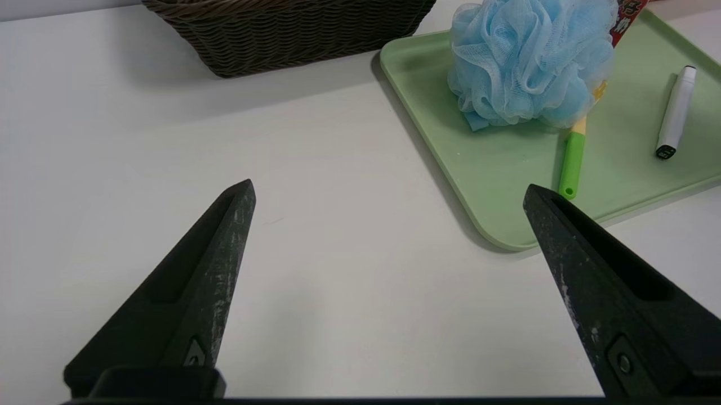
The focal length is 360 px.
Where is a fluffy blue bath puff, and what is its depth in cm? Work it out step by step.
Pixel: (532, 46)
Opposite edges: (454, 65), (612, 65)
Span in pixels = 612 − 454 = 158 px
Physical span ≈ 13.3 cm
Depth = focal length × physical span / span in pixels = 360 × 13.3 / 158 = 30.3 cm
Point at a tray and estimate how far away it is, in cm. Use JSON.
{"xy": [497, 159], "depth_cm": 33.3}
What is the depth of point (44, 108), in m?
0.34
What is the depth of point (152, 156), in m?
0.32
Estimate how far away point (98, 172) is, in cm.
30.5
